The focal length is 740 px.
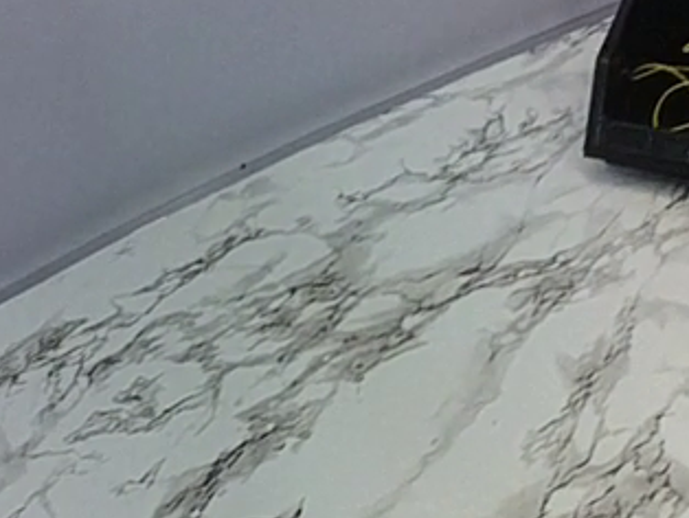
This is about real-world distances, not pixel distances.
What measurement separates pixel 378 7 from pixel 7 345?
39.0cm

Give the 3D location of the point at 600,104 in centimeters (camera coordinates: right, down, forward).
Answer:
(17.0, -10.4, 46.8)

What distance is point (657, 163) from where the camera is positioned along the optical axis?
0.465 m

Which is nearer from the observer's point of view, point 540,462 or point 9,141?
point 540,462

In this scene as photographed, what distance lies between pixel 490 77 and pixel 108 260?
0.346 m

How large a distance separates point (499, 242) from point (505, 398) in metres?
0.120

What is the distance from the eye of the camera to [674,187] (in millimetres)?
479

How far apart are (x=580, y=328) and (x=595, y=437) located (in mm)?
74

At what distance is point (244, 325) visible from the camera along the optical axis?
47.0 centimetres

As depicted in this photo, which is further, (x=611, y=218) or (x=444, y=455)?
(x=611, y=218)

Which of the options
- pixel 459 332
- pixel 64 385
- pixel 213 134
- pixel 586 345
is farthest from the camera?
pixel 213 134

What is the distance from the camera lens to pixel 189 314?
0.488 m

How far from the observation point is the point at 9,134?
1.633ft

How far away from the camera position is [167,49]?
1.706ft

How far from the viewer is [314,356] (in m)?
0.442

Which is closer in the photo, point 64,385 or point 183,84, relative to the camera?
point 64,385

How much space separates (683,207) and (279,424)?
0.983 ft

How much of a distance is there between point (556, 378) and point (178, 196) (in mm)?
332

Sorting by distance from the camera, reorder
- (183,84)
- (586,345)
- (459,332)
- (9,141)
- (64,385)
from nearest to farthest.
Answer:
(586,345), (459,332), (64,385), (9,141), (183,84)

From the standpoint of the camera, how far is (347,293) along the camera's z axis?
473mm

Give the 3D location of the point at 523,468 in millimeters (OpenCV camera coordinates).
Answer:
(92, 107, 362)

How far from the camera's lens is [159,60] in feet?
1.712

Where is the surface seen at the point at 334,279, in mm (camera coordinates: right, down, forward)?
(-6, 14, 483)
